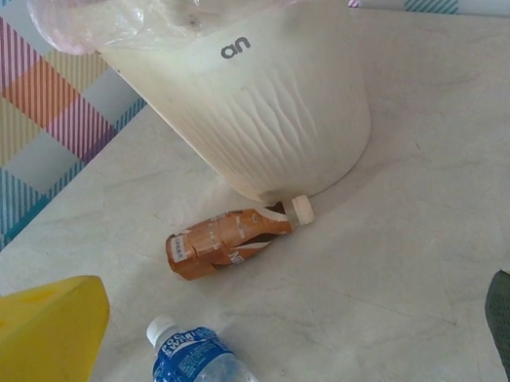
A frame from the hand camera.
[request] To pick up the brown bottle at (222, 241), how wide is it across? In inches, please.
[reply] 2.1
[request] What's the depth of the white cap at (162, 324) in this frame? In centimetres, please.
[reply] 37.8
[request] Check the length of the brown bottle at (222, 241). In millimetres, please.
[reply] 161
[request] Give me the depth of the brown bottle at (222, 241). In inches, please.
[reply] 15.9
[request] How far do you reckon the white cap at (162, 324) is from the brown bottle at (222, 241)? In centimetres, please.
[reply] 9.8
